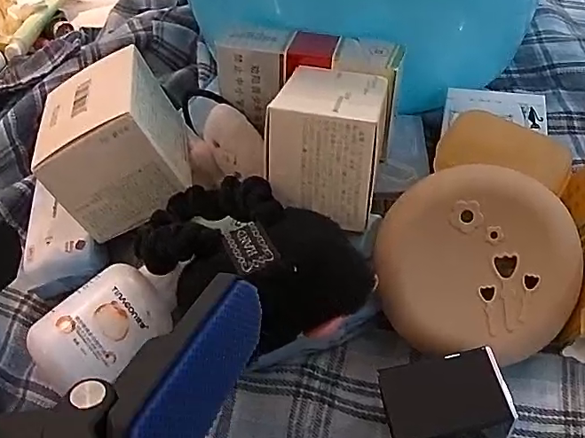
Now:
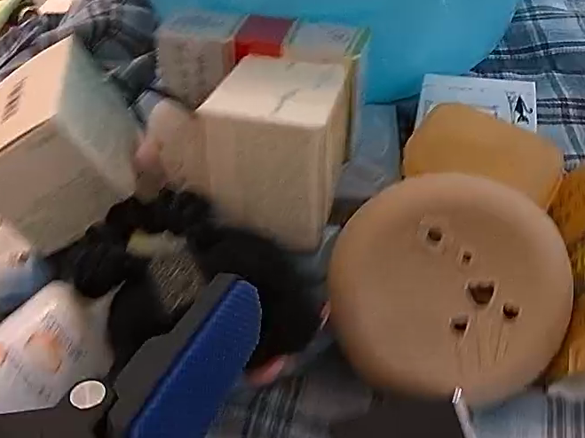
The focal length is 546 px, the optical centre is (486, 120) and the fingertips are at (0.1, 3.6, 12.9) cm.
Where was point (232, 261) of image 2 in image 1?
[299, 232]
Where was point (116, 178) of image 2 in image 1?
[177, 171]
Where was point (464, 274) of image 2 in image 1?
[491, 249]
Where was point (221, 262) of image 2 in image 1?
[289, 234]
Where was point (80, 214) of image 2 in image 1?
[140, 203]
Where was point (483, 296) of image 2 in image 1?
[507, 268]
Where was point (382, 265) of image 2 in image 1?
[421, 242]
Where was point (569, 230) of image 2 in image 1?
[578, 216]
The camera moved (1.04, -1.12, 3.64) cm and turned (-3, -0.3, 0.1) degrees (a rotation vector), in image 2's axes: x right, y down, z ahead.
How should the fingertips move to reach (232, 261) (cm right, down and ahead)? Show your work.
In image 1: (299, 232)
Lens distortion: too large to triangulate
Depth by eye ≈ 14.2 cm
Right of the camera ≈ -7.3 cm
Down from the camera ≈ 4.1 cm
Offset = (right, down, depth) − fingertips = (-7.3, 4.1, 14.2) − (0.1, 3.6, 12.9) = (-7.4, 0.5, 1.3) cm
Is that point where the fingertips would close? no
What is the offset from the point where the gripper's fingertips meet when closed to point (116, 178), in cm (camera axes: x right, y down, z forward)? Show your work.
In image 1: (177, 171)
Lens distortion: too large to triangulate
Depth by eye ≈ 17.7 cm
Right of the camera ≈ -14.4 cm
Down from the camera ≈ 2.3 cm
Offset = (right, down, depth) − fingertips = (-14.4, 2.3, 17.7) − (0.1, 3.6, 12.9) = (-14.5, -1.3, 4.8) cm
Is that point where the fingertips would close? no
